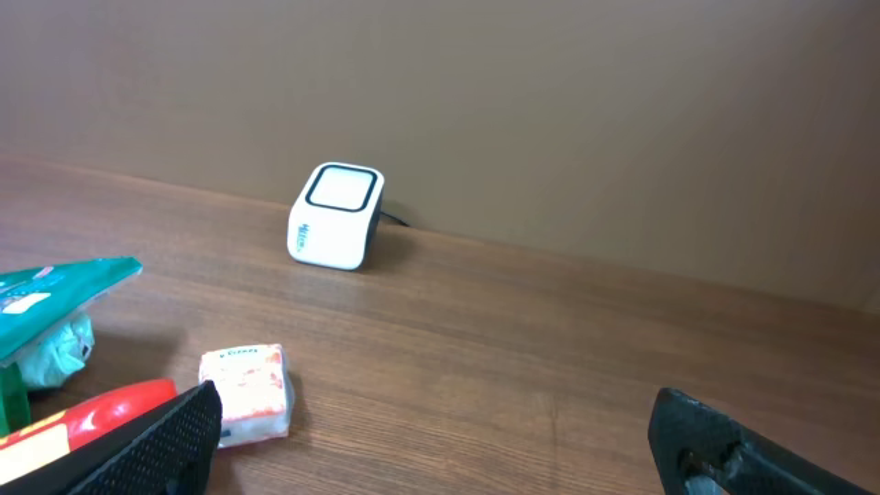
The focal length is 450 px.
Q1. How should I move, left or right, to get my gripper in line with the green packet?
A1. Left.

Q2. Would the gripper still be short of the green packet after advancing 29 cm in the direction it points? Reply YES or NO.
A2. NO.

